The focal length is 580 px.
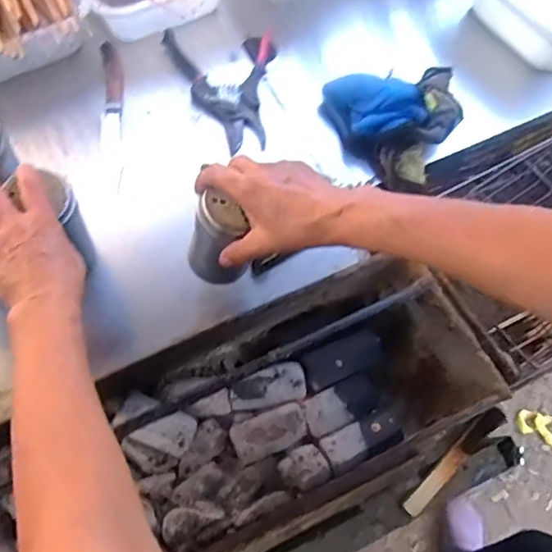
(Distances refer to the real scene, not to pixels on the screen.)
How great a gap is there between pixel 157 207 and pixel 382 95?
0.298 meters

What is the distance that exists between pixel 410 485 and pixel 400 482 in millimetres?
17

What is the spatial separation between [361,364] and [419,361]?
0.243 feet

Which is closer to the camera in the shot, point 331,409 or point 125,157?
point 331,409

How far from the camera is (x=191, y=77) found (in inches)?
29.44

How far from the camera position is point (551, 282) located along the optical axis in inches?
14.78

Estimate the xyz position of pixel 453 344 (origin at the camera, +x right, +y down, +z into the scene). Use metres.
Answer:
(0.189, 0.074, 0.626)

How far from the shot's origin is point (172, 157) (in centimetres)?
70.5

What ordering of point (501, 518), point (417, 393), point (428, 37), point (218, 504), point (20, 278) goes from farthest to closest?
point (501, 518)
point (428, 37)
point (417, 393)
point (218, 504)
point (20, 278)

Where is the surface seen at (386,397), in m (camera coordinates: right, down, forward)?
(0.124, 0.137, 0.649)

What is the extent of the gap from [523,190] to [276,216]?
35.7cm

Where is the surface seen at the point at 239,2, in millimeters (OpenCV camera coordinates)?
(-56, -410, 888)

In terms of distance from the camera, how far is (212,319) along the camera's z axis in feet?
2.139

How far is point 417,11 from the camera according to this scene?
89.7 cm

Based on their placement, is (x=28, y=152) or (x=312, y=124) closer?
(x=28, y=152)

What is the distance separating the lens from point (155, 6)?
2.285 ft

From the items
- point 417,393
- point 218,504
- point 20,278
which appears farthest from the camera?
point 417,393

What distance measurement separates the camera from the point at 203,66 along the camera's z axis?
29.50 inches

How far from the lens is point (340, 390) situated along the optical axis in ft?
2.045

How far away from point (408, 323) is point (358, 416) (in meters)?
0.128

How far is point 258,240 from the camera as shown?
0.501m

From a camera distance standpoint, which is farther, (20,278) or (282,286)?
(282,286)

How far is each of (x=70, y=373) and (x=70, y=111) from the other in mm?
483
